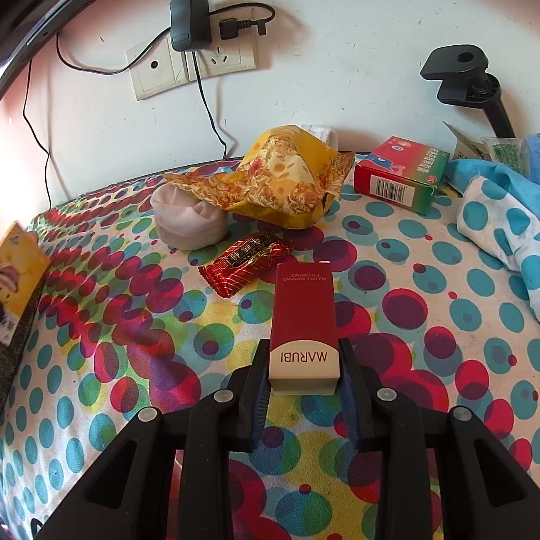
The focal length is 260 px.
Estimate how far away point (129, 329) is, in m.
0.157
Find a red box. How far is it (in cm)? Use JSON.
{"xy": [305, 336], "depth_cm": 10.8}
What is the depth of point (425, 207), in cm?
21.3
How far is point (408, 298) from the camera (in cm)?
16.4
